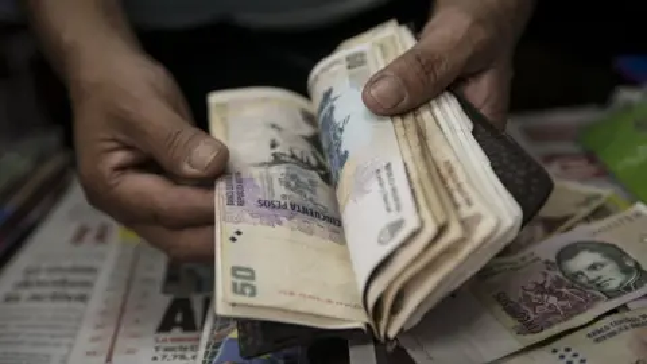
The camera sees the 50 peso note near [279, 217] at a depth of 15.3 inches.
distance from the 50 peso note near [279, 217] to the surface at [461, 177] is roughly 2.1 inches
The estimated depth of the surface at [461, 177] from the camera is 14.3 inches.
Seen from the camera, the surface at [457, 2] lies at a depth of 16.8 inches.
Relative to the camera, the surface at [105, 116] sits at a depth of 17.0 inches.
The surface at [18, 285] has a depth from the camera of 18.3 inches.
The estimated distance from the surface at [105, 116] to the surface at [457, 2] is 4.4 inches.
